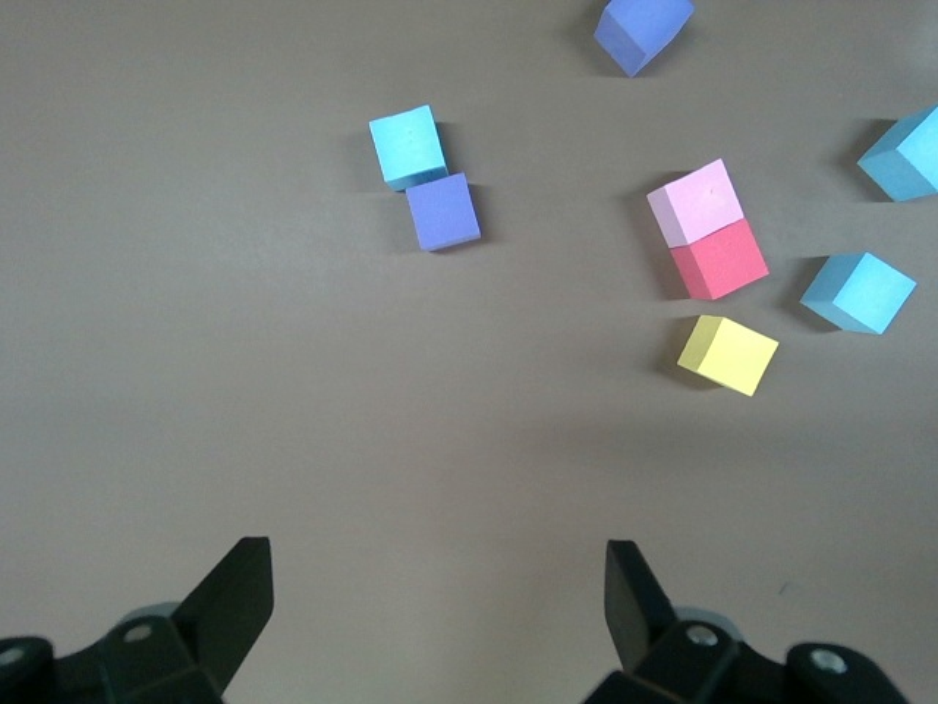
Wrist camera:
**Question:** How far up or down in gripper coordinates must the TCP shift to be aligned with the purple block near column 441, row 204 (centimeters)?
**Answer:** up: 17.7

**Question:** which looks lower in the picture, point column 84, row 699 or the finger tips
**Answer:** point column 84, row 699

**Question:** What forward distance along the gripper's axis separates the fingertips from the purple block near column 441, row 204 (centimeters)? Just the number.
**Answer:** 40.9

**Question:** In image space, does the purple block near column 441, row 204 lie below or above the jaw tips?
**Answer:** above

